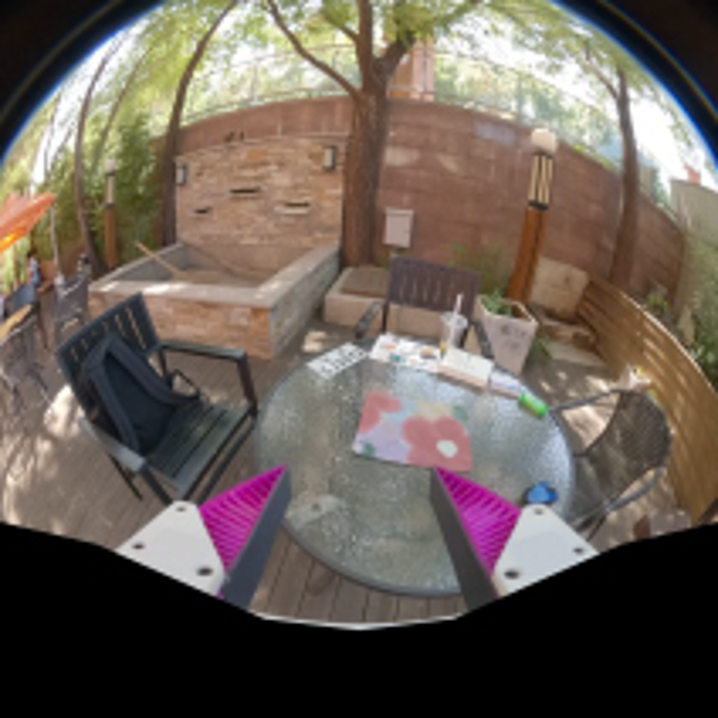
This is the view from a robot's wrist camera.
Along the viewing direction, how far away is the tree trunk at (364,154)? 2.634 meters
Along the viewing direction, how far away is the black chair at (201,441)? 0.918 meters
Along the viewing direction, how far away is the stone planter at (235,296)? 1.917 meters
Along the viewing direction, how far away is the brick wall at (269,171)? 2.905 meters
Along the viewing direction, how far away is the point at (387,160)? 2.879 meters
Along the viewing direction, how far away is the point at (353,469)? 0.551 meters
